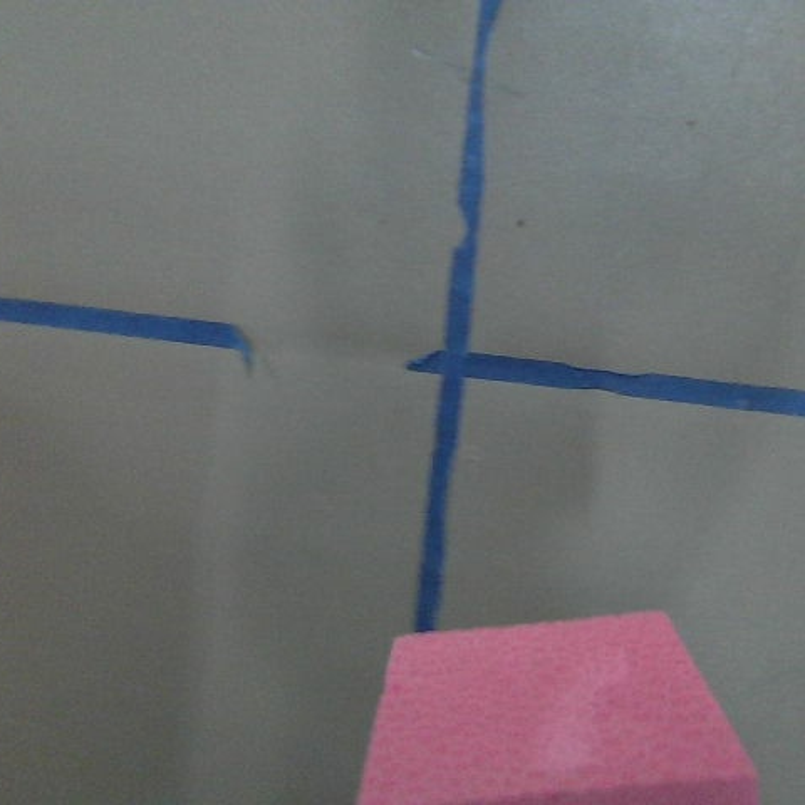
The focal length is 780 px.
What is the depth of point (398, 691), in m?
0.154
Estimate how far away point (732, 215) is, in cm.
29.6
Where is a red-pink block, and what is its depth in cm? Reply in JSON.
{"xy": [594, 711], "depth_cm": 14.6}
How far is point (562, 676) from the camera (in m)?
0.155
